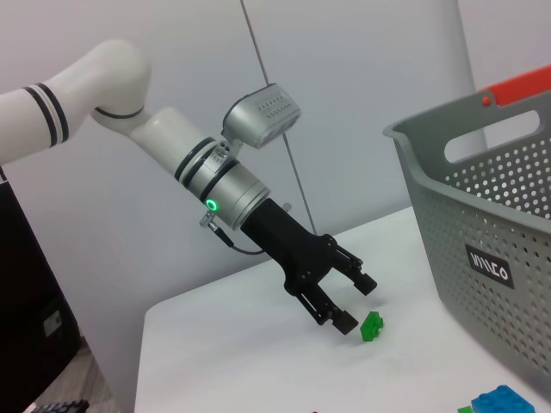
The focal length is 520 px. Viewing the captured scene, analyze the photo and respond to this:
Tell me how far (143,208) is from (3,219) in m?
0.243

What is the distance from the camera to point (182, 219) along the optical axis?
31.64 inches

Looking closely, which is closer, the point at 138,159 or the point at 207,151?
the point at 207,151

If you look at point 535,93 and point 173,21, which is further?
point 173,21

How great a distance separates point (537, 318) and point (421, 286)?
250 mm

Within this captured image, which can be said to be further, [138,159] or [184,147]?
[138,159]

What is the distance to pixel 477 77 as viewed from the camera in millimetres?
825

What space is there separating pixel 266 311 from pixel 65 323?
500 mm

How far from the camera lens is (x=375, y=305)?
1.933 ft

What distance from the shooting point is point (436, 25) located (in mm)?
812

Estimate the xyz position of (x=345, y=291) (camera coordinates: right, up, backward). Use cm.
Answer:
(8.0, -10.3, -64.1)

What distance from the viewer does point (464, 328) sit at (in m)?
0.496

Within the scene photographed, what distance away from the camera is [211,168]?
51.2 cm

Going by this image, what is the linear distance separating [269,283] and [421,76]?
406mm

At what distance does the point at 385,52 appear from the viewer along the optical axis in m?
0.807

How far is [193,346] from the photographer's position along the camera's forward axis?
63.1 centimetres

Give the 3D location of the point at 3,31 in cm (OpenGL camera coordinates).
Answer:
(-36.7, 23.3, -69.4)

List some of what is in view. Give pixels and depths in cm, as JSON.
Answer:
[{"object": "green block", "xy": [372, 325], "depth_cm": 52.6}]
